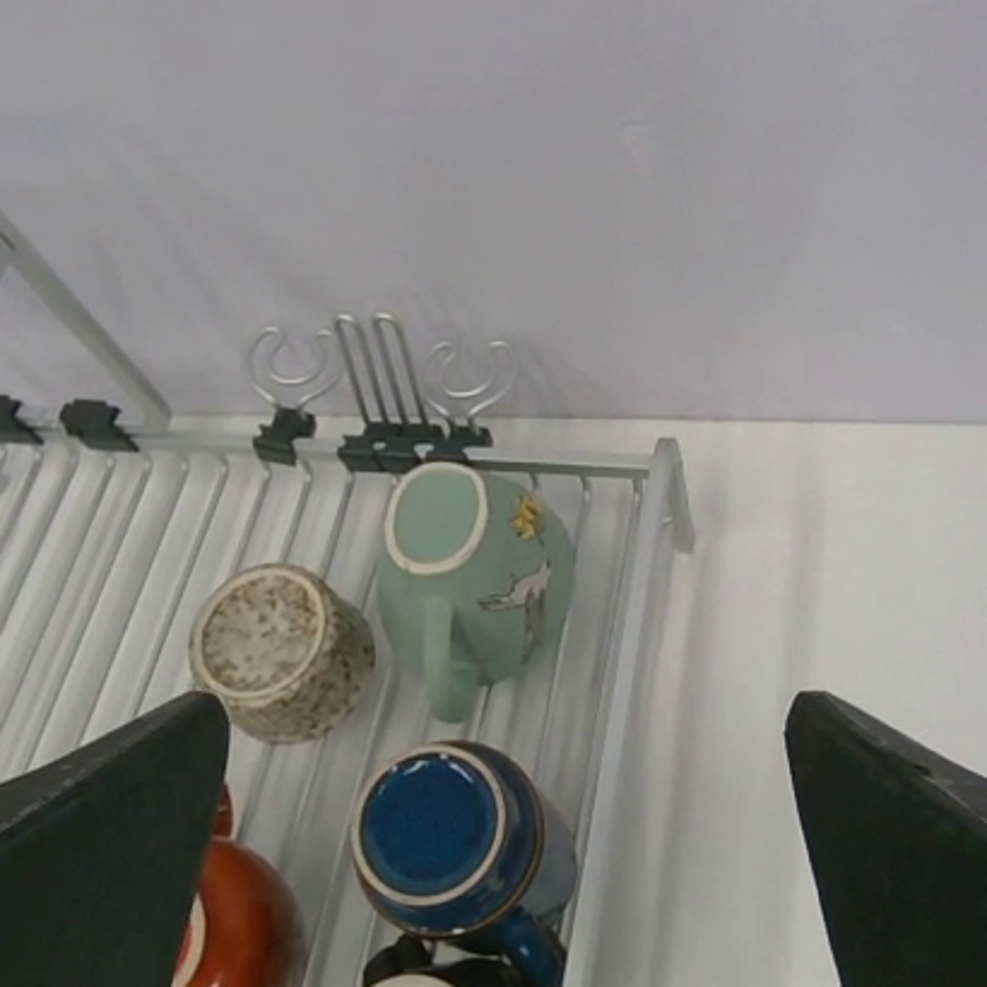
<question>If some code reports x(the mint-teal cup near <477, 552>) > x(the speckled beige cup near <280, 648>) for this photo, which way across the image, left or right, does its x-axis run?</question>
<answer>right</answer>
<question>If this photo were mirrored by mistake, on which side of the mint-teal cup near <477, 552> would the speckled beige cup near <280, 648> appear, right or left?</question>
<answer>right</answer>
